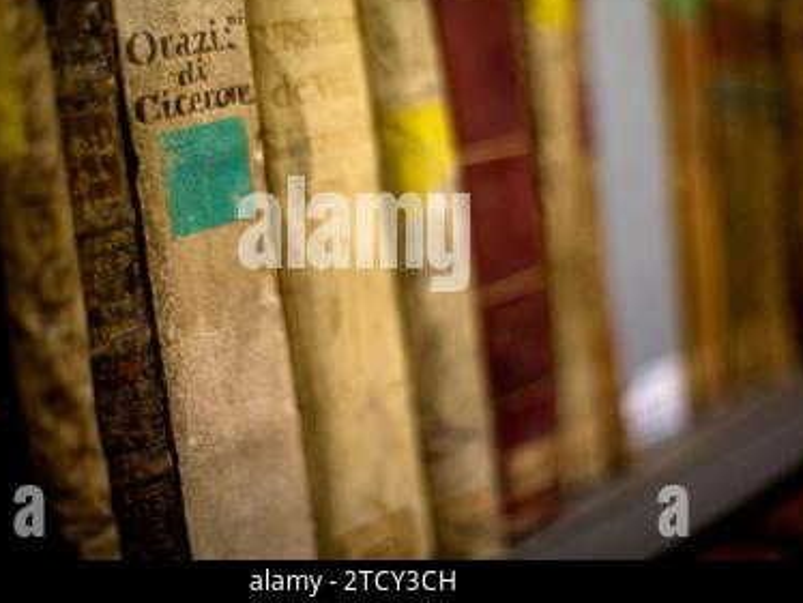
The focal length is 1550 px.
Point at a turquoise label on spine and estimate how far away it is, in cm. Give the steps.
Pixel: (205, 174)
Opposite edges: (190, 234), (217, 121)
Apparent span = sqrt((217 - 190)**2 + (234 - 121)**2) = 116 px
Actual span ~ 3.2 cm
Distance = focal length * actual span / apparent span = 1550 * 3.2 / 116 = 42.8 cm
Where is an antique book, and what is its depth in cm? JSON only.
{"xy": [333, 297], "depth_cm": 45.7}
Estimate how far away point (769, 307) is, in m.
0.625
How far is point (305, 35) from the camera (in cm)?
44.3
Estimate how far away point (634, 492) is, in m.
0.549
